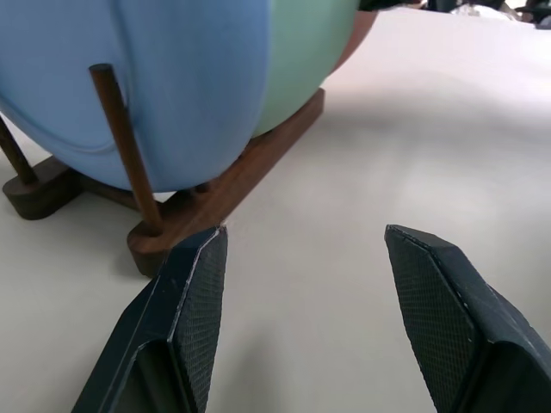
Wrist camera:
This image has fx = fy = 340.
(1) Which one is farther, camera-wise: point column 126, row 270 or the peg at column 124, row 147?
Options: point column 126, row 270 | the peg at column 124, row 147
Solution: point column 126, row 270
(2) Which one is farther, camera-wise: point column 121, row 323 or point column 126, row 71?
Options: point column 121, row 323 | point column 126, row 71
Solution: point column 126, row 71
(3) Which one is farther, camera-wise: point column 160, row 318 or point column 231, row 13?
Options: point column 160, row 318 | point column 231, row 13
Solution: point column 231, row 13
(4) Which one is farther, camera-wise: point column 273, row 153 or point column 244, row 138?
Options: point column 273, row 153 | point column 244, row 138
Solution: point column 273, row 153
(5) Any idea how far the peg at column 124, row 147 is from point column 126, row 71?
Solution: 1.1 inches
